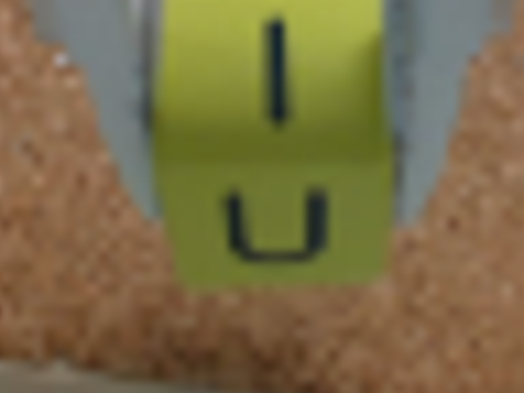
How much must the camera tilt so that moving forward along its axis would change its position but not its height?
52°
